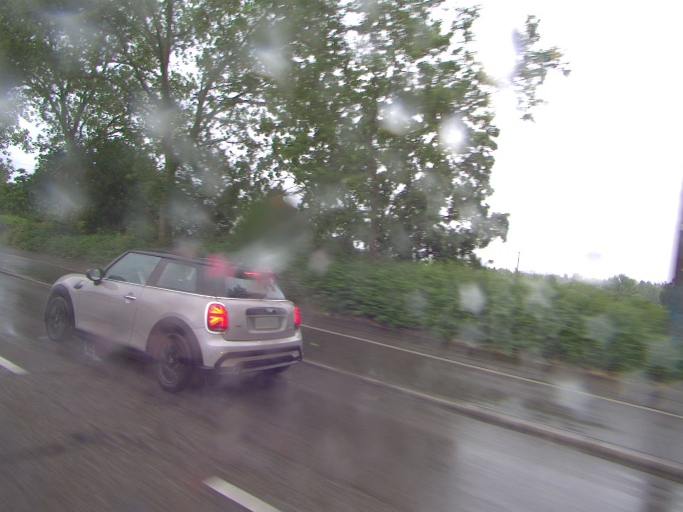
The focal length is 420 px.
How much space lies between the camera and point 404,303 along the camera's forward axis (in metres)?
10.2

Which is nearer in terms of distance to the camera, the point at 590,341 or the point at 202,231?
the point at 590,341

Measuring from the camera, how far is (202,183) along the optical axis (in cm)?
1583

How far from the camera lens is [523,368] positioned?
24.8 ft

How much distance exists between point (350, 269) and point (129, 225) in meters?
14.6

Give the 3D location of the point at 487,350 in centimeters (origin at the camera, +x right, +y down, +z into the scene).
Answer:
(318, 197, 891)

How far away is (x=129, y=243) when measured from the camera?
17.3m

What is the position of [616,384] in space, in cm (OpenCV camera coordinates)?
(486, 218, 710)

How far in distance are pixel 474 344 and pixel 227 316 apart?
6.66 m

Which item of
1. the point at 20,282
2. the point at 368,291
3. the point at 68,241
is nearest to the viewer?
the point at 368,291

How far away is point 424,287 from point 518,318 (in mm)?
2393

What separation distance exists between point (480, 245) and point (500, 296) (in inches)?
361

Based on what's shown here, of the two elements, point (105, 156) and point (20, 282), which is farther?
point (105, 156)

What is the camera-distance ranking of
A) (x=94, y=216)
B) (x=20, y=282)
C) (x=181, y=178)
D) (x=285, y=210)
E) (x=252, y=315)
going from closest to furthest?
(x=252, y=315) → (x=20, y=282) → (x=181, y=178) → (x=94, y=216) → (x=285, y=210)

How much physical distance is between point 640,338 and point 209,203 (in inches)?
587

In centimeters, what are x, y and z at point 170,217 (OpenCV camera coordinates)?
(-666, -143, 1696)

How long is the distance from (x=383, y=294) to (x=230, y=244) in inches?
279

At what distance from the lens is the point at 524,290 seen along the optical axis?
9.68 m

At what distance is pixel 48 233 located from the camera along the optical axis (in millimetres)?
21473

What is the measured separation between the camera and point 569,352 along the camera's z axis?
8.27 metres

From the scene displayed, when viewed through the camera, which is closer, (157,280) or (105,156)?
(157,280)

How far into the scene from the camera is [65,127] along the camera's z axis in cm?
2502

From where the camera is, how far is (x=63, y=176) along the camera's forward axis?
22.4 m
